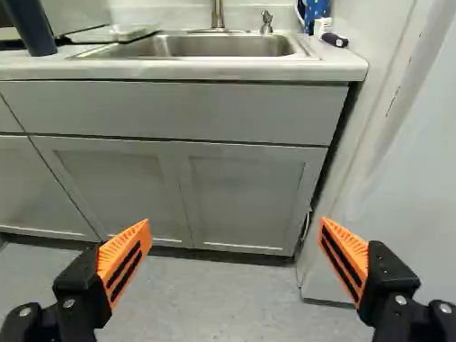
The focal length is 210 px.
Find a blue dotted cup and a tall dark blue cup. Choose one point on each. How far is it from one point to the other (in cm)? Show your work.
Blue dotted cup: at (318, 7), depth ≈ 71.6 cm
Tall dark blue cup: at (28, 18), depth ≈ 51.1 cm
Offset in the image plane ≈ 82.8 cm
Depth offset = 71.6 - 51.1 = 20.5 cm
Straight-line distance = √(offset in the image plane² + depth offset²) = √(82.8² + 20.5²) = 85.3 cm
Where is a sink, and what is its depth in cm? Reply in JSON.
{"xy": [206, 45], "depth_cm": 83.8}
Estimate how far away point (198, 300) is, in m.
0.834
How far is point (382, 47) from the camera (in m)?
0.393
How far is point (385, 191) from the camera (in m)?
0.451
